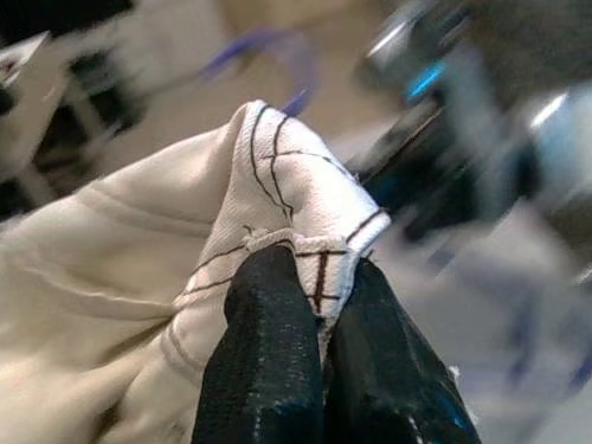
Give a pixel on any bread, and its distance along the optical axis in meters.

no bread in view

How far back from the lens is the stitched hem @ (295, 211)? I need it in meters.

0.09

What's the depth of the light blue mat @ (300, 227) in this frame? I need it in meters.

not in view

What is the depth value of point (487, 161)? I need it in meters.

0.24

